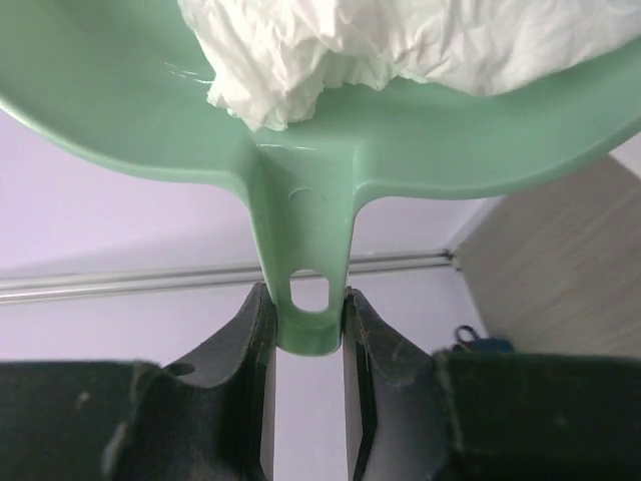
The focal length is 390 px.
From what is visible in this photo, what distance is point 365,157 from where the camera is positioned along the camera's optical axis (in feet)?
0.310

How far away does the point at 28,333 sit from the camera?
1.927ft

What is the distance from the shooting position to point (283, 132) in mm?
98

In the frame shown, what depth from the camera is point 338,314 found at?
13.1 centimetres

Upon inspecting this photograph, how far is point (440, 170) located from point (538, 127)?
23mm

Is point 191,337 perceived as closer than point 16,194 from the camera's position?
No

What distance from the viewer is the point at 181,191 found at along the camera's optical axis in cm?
50.6

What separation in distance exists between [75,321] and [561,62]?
27.56 inches

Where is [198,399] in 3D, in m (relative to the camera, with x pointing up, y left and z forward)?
(-0.018, 0.014, 0.045)

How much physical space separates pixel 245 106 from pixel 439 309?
0.698 m

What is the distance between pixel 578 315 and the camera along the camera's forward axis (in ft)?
1.540

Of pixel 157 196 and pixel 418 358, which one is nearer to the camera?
pixel 418 358

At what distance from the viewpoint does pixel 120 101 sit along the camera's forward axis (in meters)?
0.099

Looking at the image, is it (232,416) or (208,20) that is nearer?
(232,416)

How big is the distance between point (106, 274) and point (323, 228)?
0.635m

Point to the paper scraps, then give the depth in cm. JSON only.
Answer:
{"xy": [401, 41], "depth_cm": 8.9}

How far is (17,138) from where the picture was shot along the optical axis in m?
0.399

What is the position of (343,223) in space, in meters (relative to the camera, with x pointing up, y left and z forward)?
(0.005, -0.006, 0.106)
